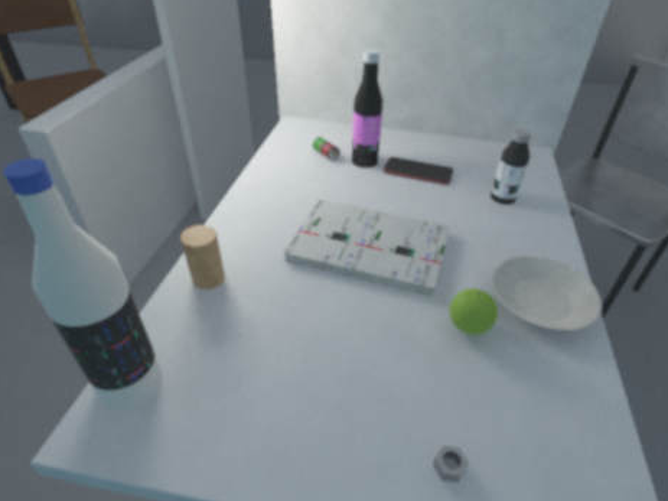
Can you see whether the bottle at (x=85, y=295) or the spot at (x=504, y=224) is farther from the camera?
spot at (x=504, y=224)
how about the book at (x=370, y=246), is it farther than 100 cm from the camera
no
Say whether the nut at (x=453, y=455) is located less than 40 cm from the camera that shot this.
no
How far is the bottle at (x=85, y=295) from the book at (x=370, y=246)? [centimeters] Digits only.
44.4
Need the farther of the spot at (x=512, y=184) and the spot at (x=531, y=283) from the camera.
spot at (x=512, y=184)
Of the spot at (x=390, y=96) and the spot at (x=537, y=485), which is a longer way from the camera?
spot at (x=390, y=96)
